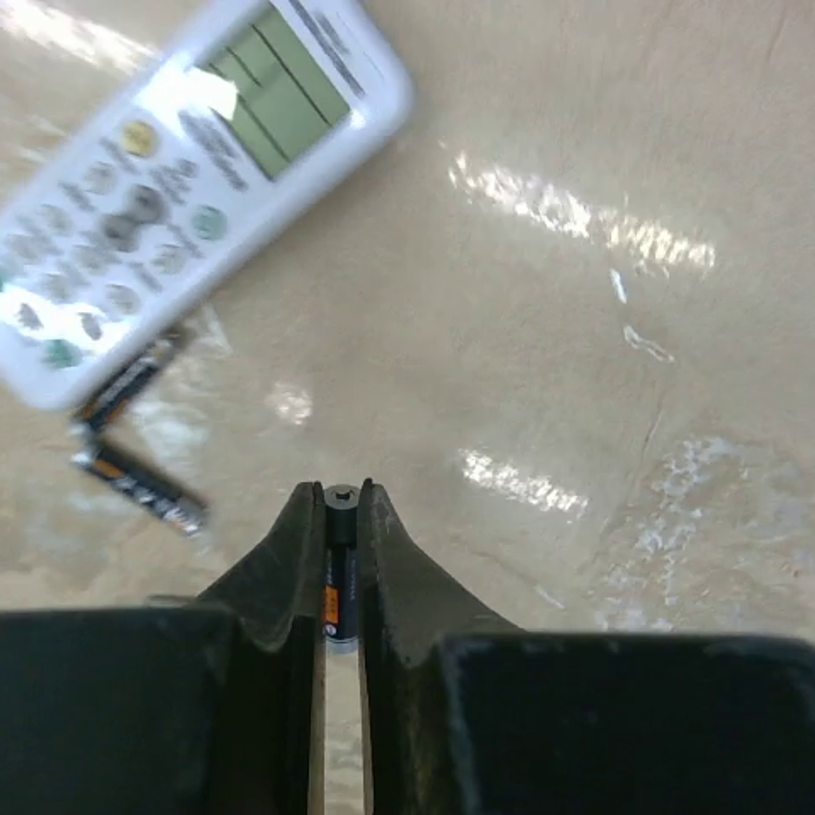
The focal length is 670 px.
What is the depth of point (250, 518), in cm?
21.2
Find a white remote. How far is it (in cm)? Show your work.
Pixel: (274, 94)
Edges: (106, 107), (241, 264)
Size in the image = √((241 − 106)² + (264 − 107)²) = 207 px
Physical size ≈ 4.8 cm
Distance = focal length × physical size / size in the image = 670 × 4.8 / 207 = 15.5 cm
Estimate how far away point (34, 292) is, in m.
0.172
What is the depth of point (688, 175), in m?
0.174
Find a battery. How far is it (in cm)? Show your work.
Pixel: (107, 462)
Edges: (83, 446), (204, 525)
Size in the image = √((204 − 83)² + (525 − 446)²) = 145 px
Physical size ≈ 4.4 cm
Distance = focal length × physical size / size in the image = 670 × 4.4 / 145 = 20.3 cm
